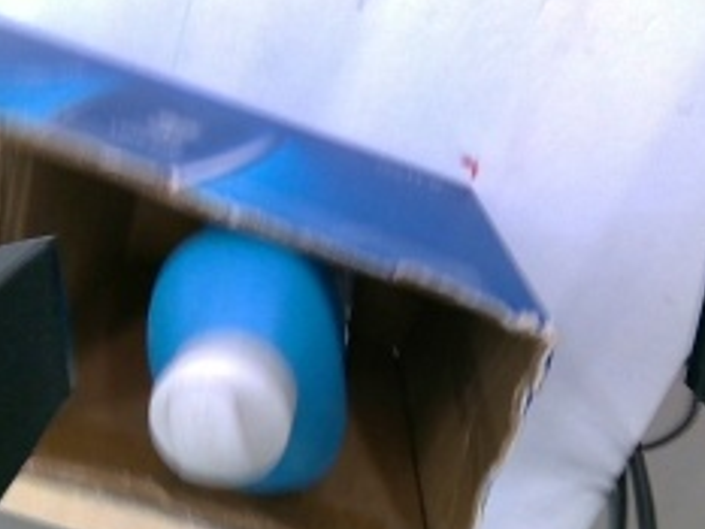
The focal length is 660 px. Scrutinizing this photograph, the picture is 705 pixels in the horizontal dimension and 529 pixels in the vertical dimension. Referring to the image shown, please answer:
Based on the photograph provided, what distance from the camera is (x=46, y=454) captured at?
0.625ft

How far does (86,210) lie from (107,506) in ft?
0.767

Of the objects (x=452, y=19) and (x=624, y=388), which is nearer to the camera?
(x=452, y=19)

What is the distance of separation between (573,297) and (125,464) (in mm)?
238

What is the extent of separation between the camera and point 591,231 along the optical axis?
0.333m

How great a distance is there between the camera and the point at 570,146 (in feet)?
1.048

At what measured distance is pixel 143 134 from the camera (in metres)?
0.187

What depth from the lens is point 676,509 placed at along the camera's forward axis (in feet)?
3.976

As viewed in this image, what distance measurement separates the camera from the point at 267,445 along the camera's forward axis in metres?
0.162

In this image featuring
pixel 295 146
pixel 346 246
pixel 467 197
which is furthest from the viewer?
pixel 467 197

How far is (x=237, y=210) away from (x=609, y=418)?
0.285m

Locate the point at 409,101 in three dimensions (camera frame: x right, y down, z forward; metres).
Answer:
(0.027, -0.078, 0.313)

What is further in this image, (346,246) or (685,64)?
(685,64)

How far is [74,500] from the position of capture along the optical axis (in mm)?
405

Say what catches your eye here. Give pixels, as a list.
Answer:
- bottle [246, 352]

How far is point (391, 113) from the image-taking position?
1.033ft

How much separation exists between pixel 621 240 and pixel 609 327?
1.88 inches

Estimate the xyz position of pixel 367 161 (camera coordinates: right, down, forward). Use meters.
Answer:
(0.006, -0.045, 0.288)
